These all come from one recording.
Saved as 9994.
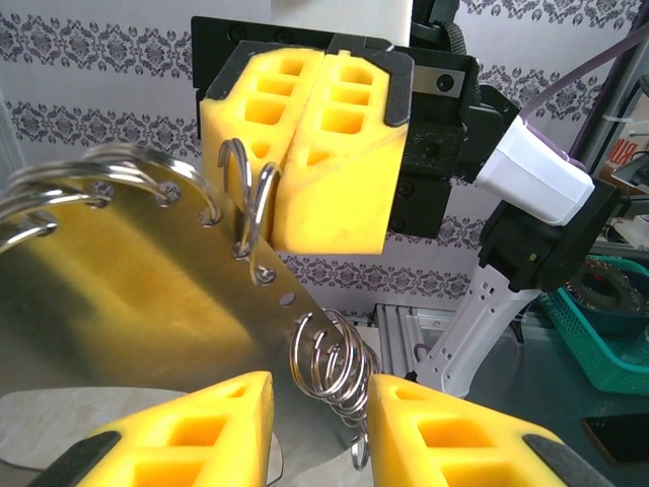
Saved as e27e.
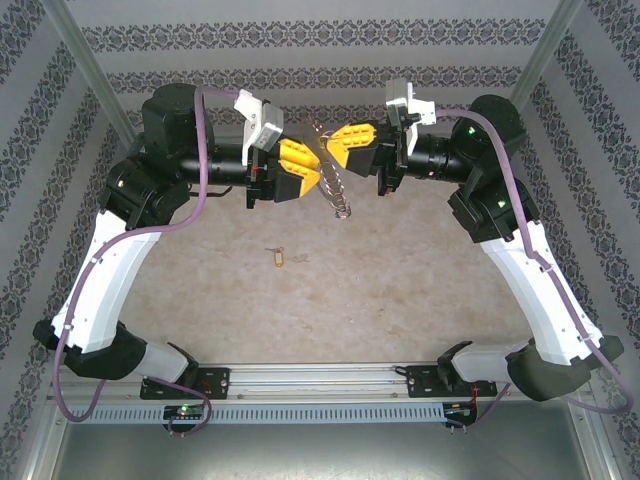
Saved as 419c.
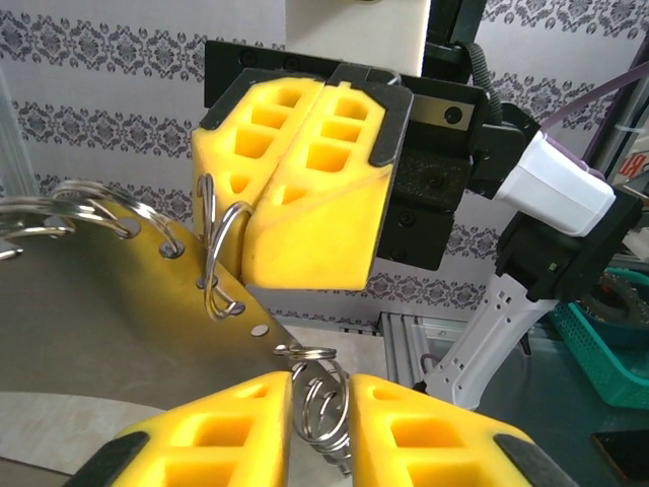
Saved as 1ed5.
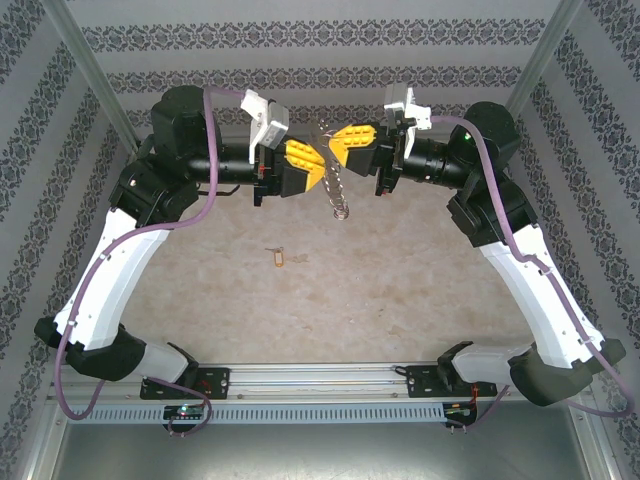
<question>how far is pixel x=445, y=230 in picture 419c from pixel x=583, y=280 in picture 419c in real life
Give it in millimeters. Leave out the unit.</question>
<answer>330</answer>
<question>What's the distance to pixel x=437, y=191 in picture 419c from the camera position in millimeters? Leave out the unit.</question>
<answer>148</answer>
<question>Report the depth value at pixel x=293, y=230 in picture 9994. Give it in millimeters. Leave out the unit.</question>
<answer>84</answer>
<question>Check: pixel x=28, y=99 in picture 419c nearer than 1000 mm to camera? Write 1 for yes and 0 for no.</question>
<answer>1</answer>
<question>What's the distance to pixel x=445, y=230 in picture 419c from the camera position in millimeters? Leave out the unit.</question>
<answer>150</answer>
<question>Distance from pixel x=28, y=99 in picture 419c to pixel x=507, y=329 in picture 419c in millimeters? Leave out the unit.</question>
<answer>817</answer>
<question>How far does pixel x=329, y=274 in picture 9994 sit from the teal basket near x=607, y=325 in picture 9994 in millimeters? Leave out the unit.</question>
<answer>568</answer>
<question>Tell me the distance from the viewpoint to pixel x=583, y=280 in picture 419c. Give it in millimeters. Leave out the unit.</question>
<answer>394</answer>
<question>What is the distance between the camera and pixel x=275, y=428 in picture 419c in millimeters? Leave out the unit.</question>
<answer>69</answer>
